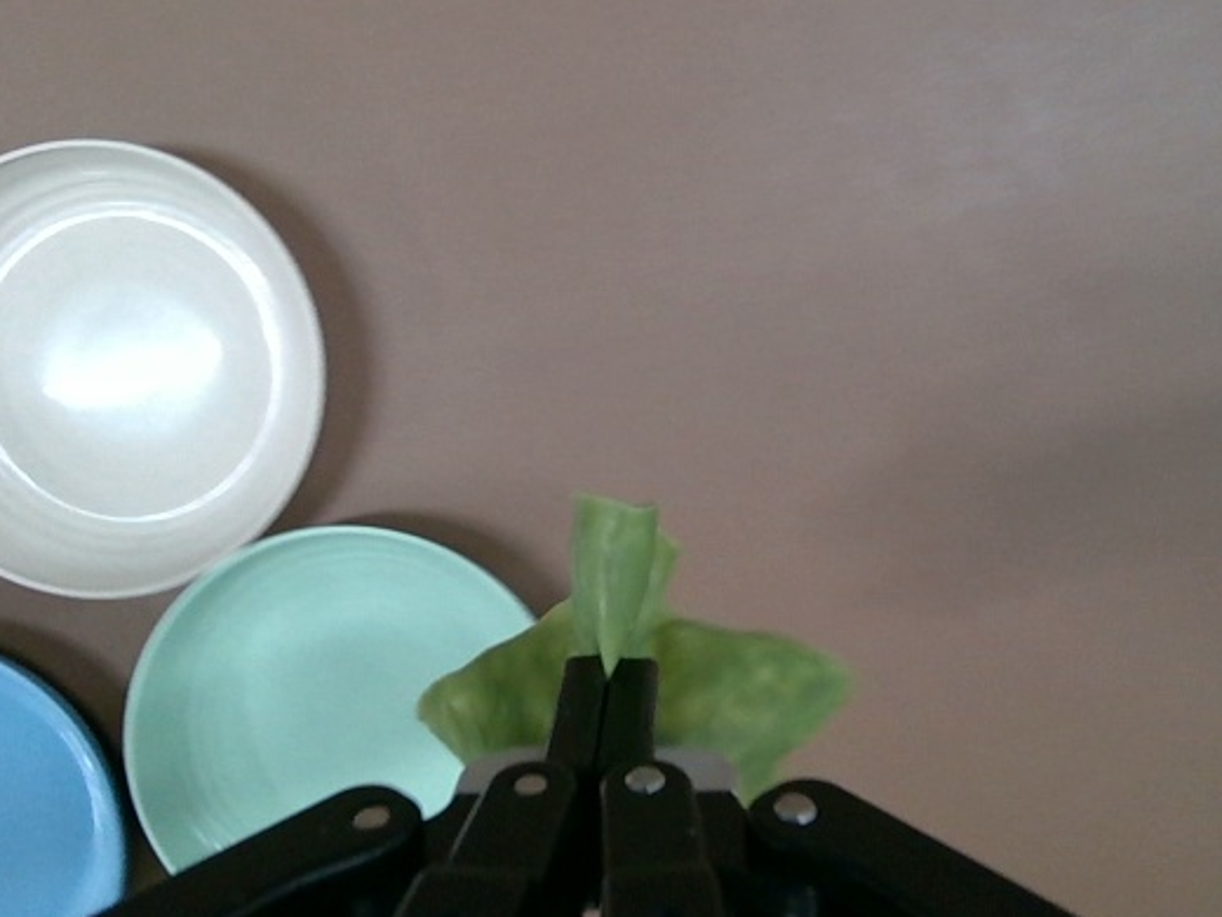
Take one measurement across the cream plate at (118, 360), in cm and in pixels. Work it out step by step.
Actual size: about 19.1 cm
Edge pixels: (118, 144), (118, 596)
Size in pixels = 596 - 144 = 452 px
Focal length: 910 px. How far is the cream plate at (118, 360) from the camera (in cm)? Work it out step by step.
Depth = focal length * actual size / size in pixels = 910 * 19.1 / 452 = 38.5 cm
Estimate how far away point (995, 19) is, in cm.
39.4
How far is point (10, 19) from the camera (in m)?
0.390
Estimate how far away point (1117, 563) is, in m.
0.413
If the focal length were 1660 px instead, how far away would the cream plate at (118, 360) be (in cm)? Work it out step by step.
Depth = focal length * actual size / size in pixels = 1660 * 19.1 / 452 = 70.1 cm
